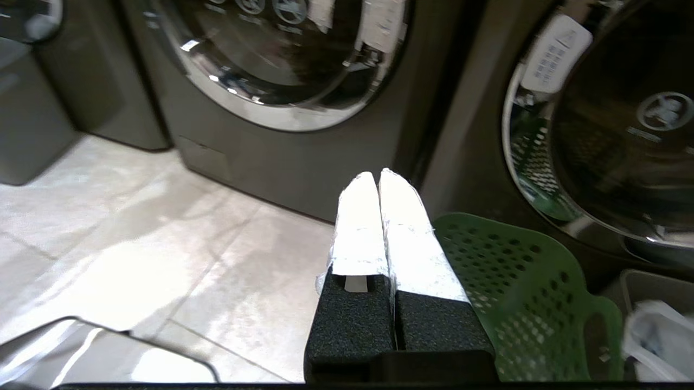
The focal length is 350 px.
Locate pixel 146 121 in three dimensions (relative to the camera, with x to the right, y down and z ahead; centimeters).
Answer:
(-58.4, -21.7, 101.2)

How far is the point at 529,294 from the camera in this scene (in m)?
0.703

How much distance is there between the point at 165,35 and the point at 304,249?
581 millimetres

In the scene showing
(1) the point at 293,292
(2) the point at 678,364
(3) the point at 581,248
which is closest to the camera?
(2) the point at 678,364

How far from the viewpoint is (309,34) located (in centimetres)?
61.9

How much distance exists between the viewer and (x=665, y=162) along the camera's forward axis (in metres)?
0.509

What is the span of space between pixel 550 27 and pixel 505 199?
31.6cm

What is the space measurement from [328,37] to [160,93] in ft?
1.640

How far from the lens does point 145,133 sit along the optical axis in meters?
1.045

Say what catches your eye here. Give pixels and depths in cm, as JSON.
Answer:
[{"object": "pale tiled floor", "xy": [179, 255], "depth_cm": 89.1}, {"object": "dark grey washer", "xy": [606, 130], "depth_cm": 50.8}, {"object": "green perforated laundry basket", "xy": [520, 292], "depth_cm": 72.2}]

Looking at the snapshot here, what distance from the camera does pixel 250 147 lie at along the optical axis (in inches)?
34.21

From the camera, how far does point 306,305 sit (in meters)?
0.835

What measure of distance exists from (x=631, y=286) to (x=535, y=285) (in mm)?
160

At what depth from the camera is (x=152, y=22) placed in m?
0.705

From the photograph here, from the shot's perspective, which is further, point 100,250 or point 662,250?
point 100,250

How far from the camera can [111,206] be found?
0.969 metres

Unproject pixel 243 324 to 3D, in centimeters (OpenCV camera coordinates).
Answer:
(-23.5, 28.9, 79.2)

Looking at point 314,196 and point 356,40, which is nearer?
point 356,40
